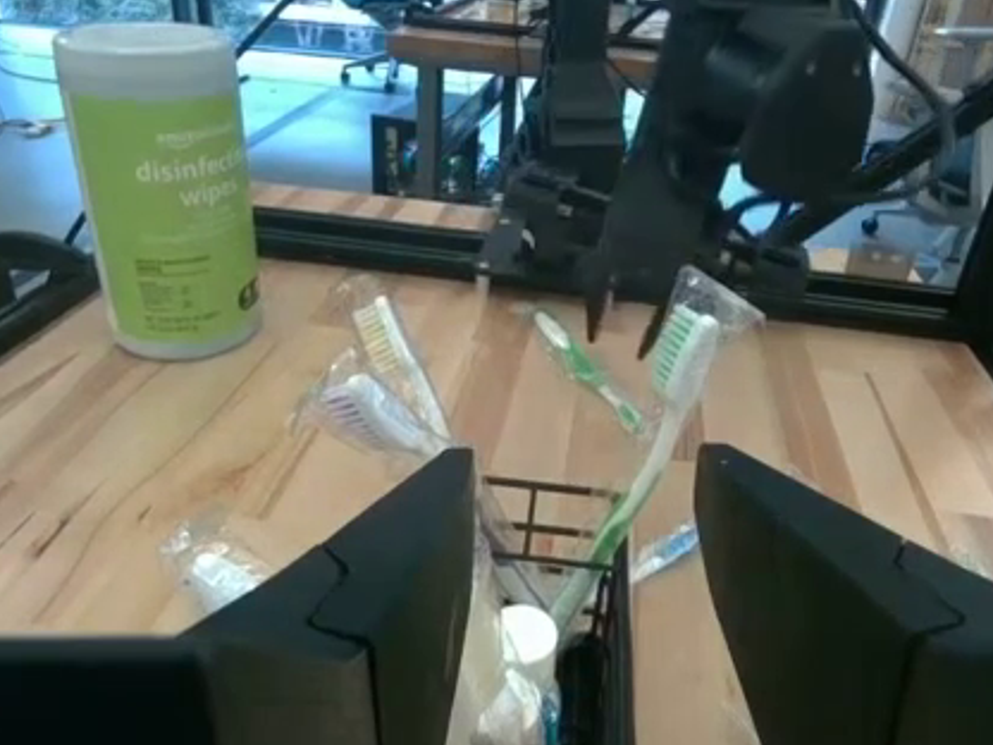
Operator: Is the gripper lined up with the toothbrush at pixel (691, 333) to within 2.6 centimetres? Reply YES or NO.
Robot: NO
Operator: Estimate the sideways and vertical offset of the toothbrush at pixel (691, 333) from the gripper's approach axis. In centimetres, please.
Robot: right: 4.0, then down: 2.1
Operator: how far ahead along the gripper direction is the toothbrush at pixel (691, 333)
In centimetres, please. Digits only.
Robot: 12.2
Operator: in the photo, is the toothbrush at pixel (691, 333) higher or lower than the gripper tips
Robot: higher
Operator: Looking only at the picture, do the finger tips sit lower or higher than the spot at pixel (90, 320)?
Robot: lower
